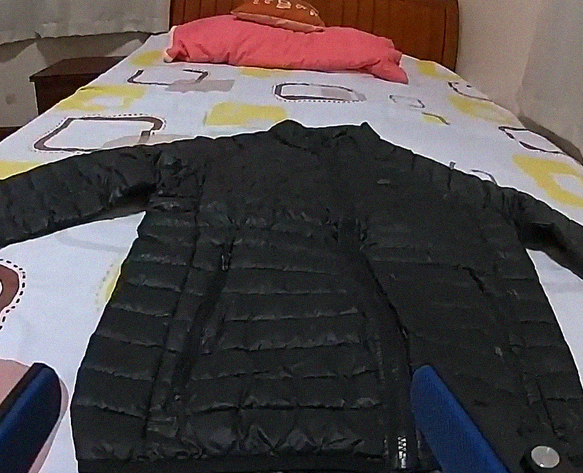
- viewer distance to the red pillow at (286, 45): 139.7cm.
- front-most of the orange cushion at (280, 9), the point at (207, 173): The point at (207, 173).
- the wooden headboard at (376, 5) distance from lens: 170.7cm.
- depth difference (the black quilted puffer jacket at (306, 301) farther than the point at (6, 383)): 10.8cm.
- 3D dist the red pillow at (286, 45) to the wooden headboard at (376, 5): 64.0cm.
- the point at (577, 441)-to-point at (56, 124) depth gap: 49.9cm.
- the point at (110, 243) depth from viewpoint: 45.6cm.
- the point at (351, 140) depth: 75.8cm.
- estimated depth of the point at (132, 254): 42.4cm.
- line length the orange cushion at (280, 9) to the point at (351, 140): 96.1cm.
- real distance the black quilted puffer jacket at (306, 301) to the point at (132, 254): 18.7cm.
